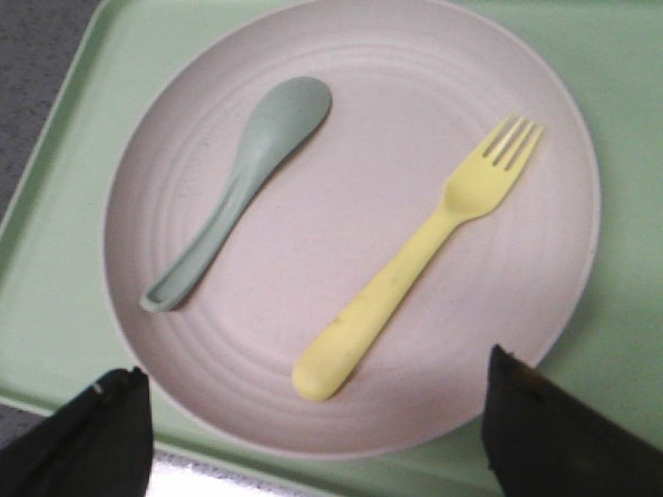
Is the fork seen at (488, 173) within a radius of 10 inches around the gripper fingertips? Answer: Yes.
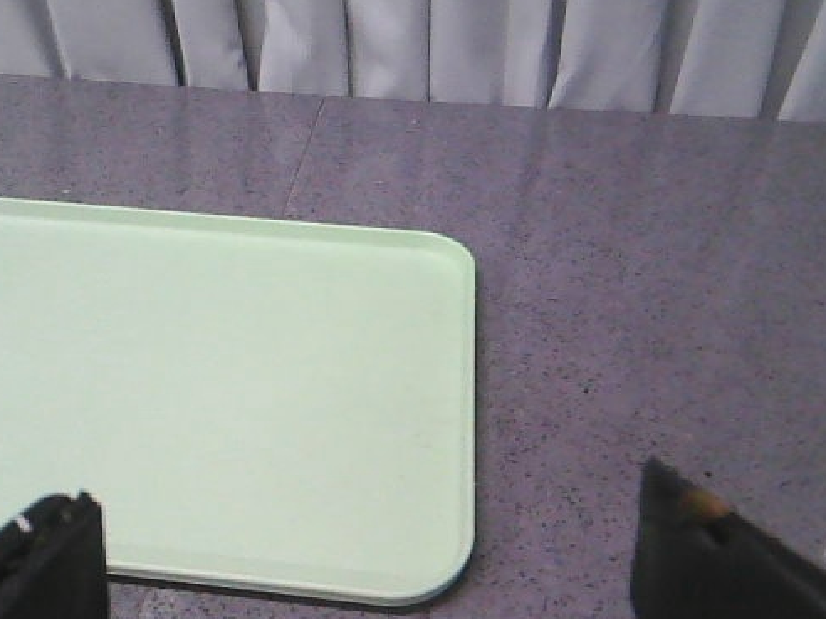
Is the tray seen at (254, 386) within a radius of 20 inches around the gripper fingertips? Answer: Yes.
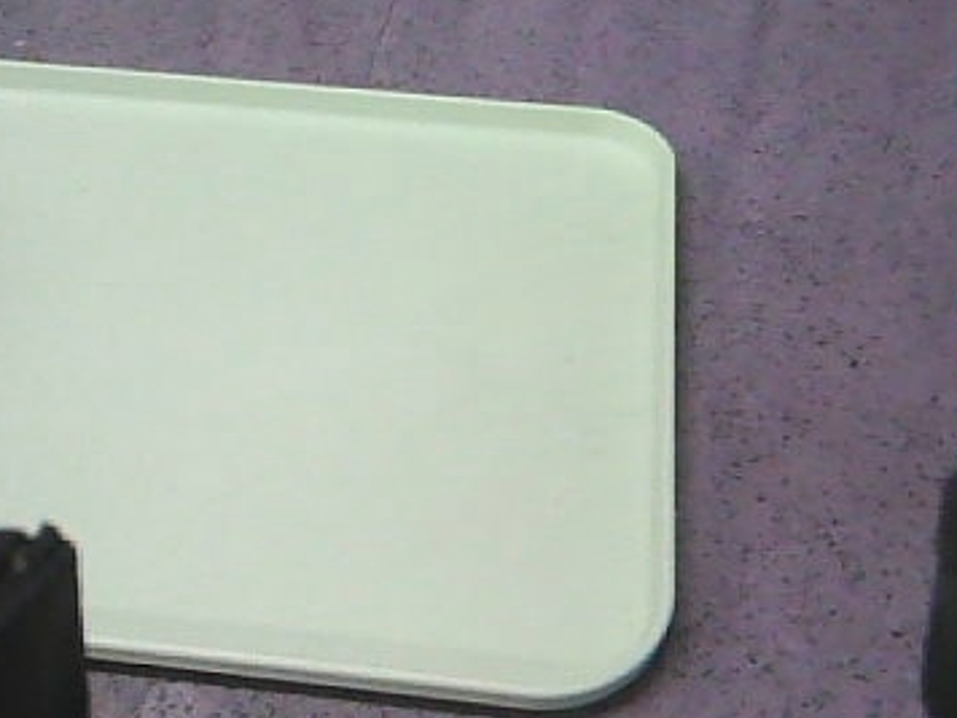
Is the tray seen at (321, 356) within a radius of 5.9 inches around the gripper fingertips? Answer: No.
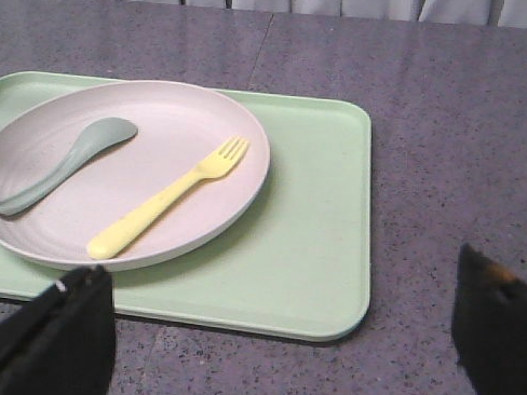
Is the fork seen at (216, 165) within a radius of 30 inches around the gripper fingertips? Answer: Yes.
